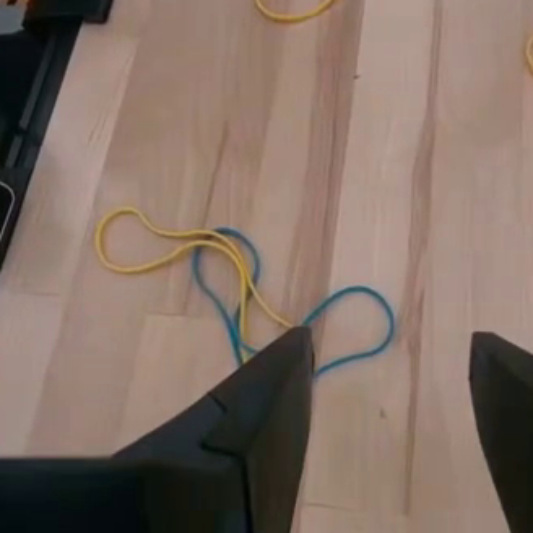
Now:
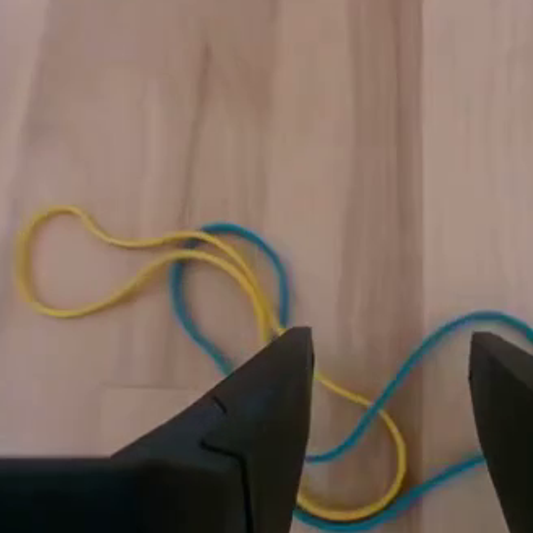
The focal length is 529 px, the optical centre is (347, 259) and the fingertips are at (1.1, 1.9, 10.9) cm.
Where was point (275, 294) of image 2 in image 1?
[252, 269]
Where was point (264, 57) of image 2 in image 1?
[259, 139]
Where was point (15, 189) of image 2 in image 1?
[97, 197]
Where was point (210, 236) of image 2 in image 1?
[218, 234]
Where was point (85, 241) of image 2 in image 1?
[140, 230]
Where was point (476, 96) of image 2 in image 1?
[371, 177]
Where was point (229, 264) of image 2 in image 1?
[229, 250]
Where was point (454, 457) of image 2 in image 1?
[335, 357]
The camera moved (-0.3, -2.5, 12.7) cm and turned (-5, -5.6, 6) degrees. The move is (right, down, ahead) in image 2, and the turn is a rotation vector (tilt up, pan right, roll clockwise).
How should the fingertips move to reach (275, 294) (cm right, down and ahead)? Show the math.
Match in image 1: (252, 269)
Lens distortion: small
Without the rotation = (252, 269) rotated by (5, 5.6, -6) degrees = (304, 230)
Shift in y = 230 − 294 = -64 px
Pixels from centre = 230 − 259 = -29 px
Depth = (focal length × move down − pixels from centre × move ahead) ÷ shift = (529 × (-2.5) − (-29) × 12.7) ÷ (-64) = (-1322.5 − (-368.3)) ÷ (-64) = -954.2 ÷ (-64) = 14.9 cm
Right of the camera = (x − centre x) × depth ÷ focal length = (275 − 347) × 14.9 ÷ 529 = -2.0 cm
Down from the camera = (y − centre y) × depth ÷ focal length = (294 − 259) × 14.9 ÷ 529 = 1.0 cm
From the fingertips = (right, down, depth) − fingertips = (-2.0, 1.0, 14.9) − (1.1, 1.9, 10.9) = (-3.1, -0.9, 4.0) cm
Between the fingers? no
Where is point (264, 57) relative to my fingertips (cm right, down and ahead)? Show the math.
Match in image 1: (259, 139)
Lens distortion: small
Without the rotation = (259, 139) rotated by (5, 5.6, -6) degrees = (295, 99)
Shift in y = 99 − 57 = 42 px
Pixels from centre = 99 − 259 = -160 px
Depth = (focal length × move down − pixels from centre × move ahead) ÷ shift = (529 × (-2.5) − (-160) × 12.7) ÷ 42 = (-1322.5 − (-2032)) ÷ 42 = 709.5 ÷ 42 = 16.9 cm
Right of the camera = (x − centre x) × depth ÷ focal length = (264 − 347) × 16.9 ÷ 529 = -2.7 cm
Down from the camera = (y − centre y) × depth ÷ focal length = (57 − 259) × 16.9 ÷ 529 = -6.5 cm
From the fingertips = (right, down, depth) − fingertips = (-2.7, -6.5, 16.9) − (1.1, 1.9, 10.9) = (-3.8, -8.4, 6.0) cm
Between the fingers? no
